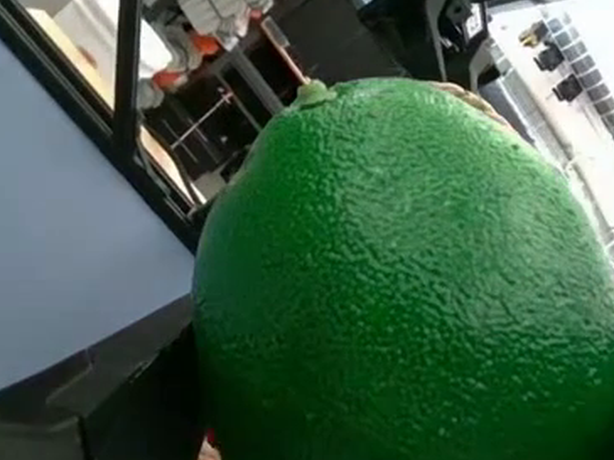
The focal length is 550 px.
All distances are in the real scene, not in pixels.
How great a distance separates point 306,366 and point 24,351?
0.343 metres

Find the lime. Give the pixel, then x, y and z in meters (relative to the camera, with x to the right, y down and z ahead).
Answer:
[419,299], at (0.013, 0.008, 0.064)

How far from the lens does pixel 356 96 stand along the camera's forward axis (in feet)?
0.254

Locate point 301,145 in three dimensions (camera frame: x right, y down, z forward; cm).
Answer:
(-0.1, -1.2, 7.5)

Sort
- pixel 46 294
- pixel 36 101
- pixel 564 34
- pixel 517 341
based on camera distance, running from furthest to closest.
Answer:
pixel 564 34 → pixel 36 101 → pixel 46 294 → pixel 517 341

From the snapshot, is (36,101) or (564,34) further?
(564,34)

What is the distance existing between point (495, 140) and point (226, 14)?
2608 mm

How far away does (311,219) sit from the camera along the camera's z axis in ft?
0.227

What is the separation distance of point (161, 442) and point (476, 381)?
0.045m

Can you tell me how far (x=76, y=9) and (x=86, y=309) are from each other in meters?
2.011

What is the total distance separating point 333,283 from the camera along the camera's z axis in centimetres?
6.6

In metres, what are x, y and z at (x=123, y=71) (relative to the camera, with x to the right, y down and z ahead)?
(-0.201, -0.175, 0.607)

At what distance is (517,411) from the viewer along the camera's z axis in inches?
2.45

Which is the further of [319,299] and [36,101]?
[36,101]

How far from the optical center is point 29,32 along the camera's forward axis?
624 millimetres

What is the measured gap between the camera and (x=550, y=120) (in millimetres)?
4187

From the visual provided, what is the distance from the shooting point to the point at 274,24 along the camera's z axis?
3985mm

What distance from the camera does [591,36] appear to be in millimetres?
3728
